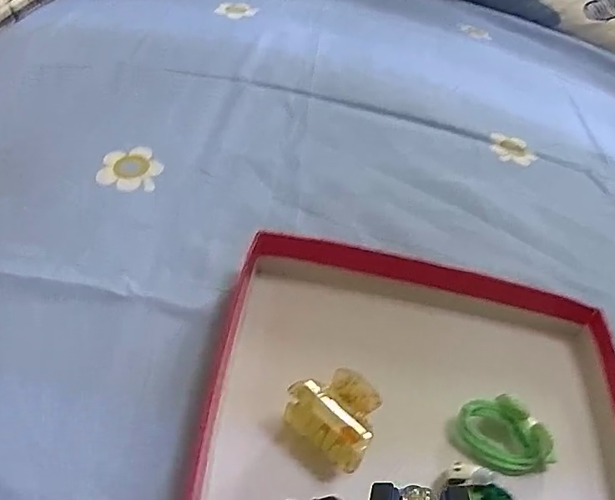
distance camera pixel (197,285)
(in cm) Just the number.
27.3
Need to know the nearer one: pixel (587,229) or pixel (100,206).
pixel (100,206)
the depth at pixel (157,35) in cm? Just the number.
48.6
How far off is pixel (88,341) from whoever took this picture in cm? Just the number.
23.7
